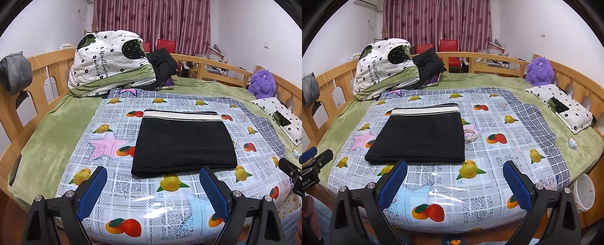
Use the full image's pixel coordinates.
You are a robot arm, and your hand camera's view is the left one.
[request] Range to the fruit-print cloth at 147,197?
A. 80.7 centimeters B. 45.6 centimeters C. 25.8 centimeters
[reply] C.
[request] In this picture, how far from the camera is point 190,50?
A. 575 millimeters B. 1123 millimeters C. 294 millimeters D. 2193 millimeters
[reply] D.
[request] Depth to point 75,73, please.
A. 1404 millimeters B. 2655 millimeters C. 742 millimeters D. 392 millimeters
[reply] C.
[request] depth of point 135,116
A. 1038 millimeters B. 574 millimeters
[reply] B.
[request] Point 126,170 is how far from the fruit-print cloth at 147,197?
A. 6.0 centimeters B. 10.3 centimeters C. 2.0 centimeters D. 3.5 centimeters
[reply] B.
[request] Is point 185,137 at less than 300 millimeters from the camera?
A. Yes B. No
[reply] B.
